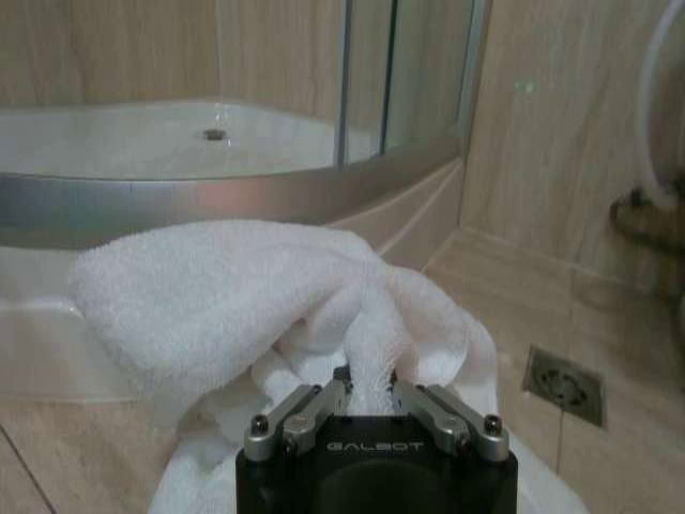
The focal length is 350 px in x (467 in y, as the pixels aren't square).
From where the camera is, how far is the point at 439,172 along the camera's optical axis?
705 millimetres

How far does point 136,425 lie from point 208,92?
100.1cm

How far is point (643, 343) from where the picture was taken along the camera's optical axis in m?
0.589

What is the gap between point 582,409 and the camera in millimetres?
473

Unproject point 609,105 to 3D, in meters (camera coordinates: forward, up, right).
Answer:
(0.682, 0.229, 0.521)

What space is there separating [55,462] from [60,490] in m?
0.035

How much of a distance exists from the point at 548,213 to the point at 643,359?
0.299 meters

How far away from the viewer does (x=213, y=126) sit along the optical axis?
106.5cm

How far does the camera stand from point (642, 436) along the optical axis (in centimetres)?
44.6

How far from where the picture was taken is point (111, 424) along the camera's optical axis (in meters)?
0.423

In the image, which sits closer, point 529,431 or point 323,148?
point 529,431

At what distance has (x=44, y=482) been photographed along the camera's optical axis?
1.235ft

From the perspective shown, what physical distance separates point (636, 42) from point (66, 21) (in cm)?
123.9

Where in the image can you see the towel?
(236,289)

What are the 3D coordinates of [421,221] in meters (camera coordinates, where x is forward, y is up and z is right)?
(0.660, 0.056, 0.143)

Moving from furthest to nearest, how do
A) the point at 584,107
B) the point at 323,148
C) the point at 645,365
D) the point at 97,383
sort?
the point at 323,148, the point at 584,107, the point at 645,365, the point at 97,383

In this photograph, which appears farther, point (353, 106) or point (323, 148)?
point (323, 148)

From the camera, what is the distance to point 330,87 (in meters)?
0.982
